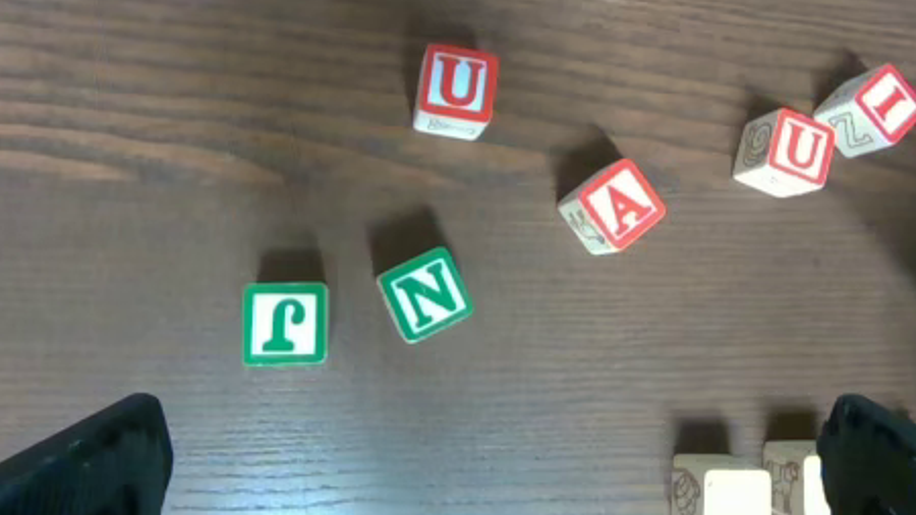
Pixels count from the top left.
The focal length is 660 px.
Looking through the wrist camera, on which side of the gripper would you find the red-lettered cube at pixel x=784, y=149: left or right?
right
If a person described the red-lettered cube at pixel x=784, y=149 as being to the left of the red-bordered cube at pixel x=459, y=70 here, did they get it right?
no
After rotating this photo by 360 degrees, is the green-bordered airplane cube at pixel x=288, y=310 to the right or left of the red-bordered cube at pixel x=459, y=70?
left
